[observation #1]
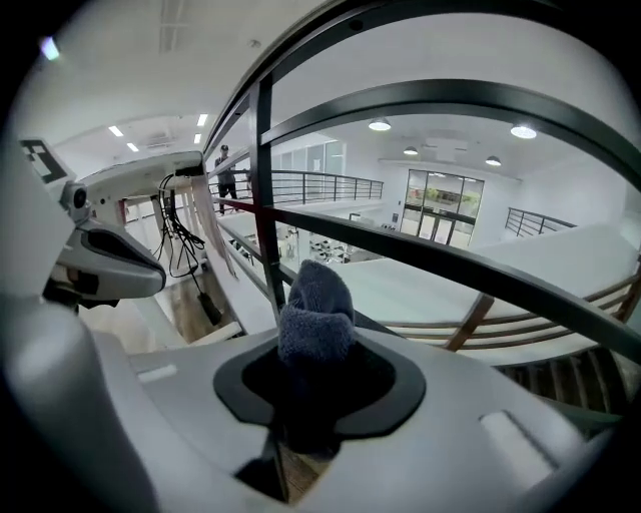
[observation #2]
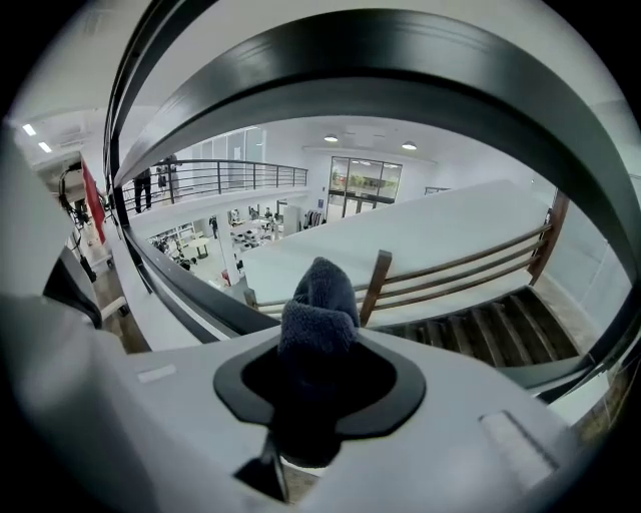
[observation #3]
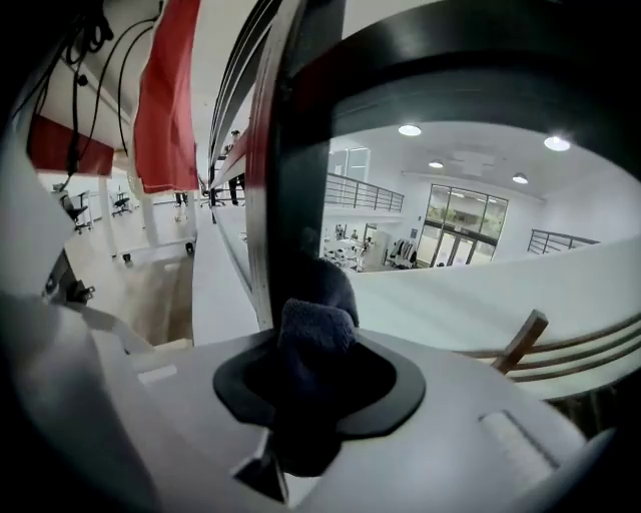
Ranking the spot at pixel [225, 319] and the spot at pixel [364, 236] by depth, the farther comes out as the spot at pixel [364, 236].
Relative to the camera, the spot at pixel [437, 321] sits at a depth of 1.21 meters.
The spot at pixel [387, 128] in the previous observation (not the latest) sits 4.47 meters from the camera.
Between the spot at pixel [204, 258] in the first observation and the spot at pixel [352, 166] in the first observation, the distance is 5.63 meters.
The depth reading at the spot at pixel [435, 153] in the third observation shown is 4.62 meters.
